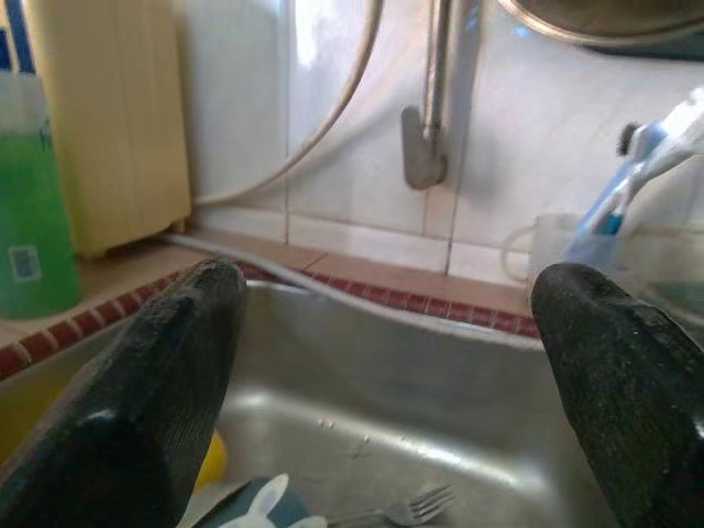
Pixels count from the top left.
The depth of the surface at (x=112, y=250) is 459 mm.
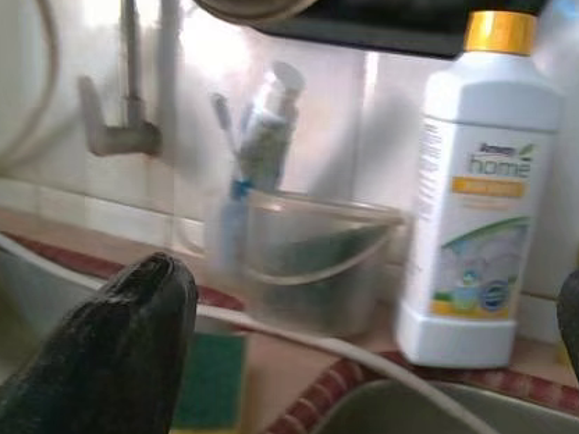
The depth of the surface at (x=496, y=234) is 338 mm.
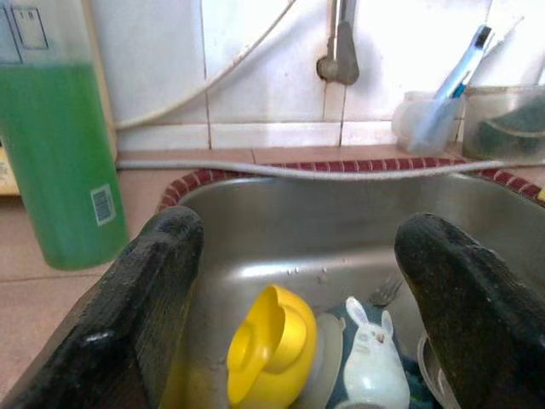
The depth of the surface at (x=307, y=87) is 462 mm.
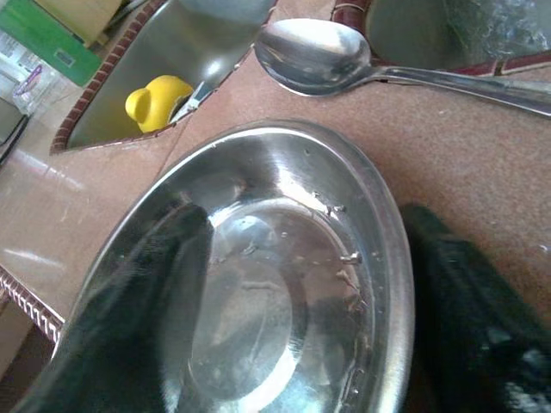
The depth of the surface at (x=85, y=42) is 592 mm.
